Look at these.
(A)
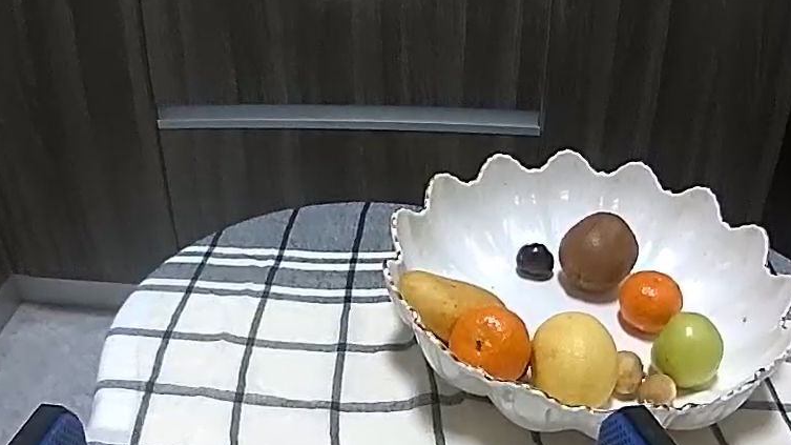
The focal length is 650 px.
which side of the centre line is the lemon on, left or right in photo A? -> right
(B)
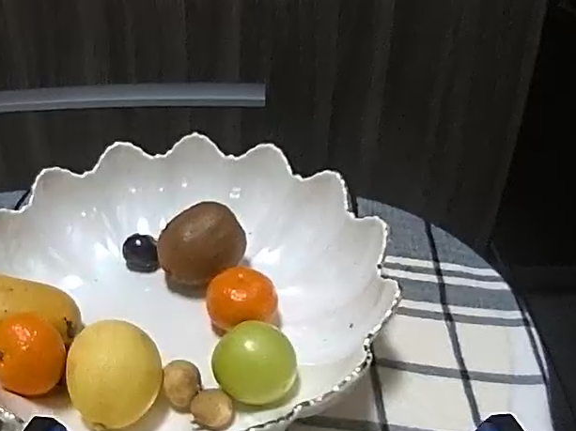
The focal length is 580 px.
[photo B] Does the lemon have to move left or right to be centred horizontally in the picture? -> right
